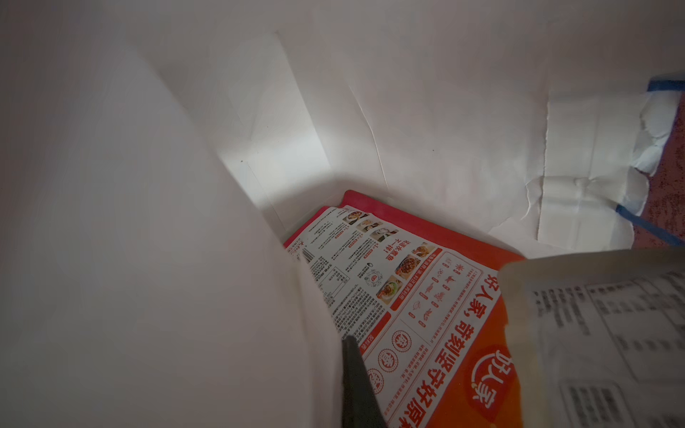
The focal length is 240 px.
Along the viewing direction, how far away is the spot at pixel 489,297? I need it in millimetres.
197 millimetres
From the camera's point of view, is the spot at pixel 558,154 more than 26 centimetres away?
no
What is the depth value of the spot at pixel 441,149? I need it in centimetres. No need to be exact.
19 centimetres
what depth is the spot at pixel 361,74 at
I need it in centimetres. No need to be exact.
19 centimetres
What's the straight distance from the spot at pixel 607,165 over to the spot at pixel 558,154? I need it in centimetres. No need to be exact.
2 centimetres
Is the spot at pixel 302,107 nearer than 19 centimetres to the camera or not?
no
